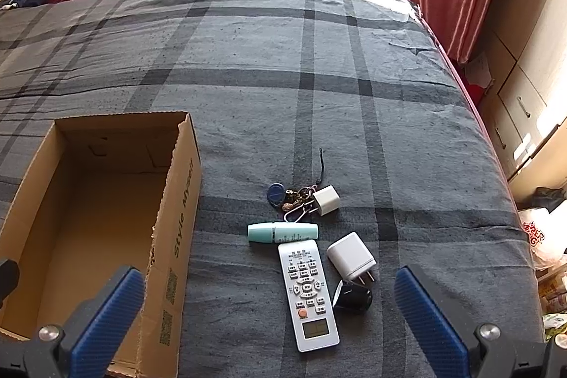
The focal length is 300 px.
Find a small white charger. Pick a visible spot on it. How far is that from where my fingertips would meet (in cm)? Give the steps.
Where the fingertips would meet: at (274, 263), depth ≈ 12.9 cm
Small white charger: at (349, 255), depth ≈ 35.1 cm
Ahead = object depth - fingertip depth = 35.1 - 12.9 = 22.2 cm
Right of the fingertips ≈ 9.2 cm
Down from the fingertips ≈ 5.4 cm
Distance = sqrt(ahead^2 + right^2 + down^2) = sqrt(22.2^2 + 9.2^2 + 5.4^2) = 24.6 cm
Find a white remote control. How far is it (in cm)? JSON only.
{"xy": [314, 326], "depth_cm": 30.9}
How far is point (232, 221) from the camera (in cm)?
39.7
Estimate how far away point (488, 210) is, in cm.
39.2
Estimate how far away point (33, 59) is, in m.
0.66
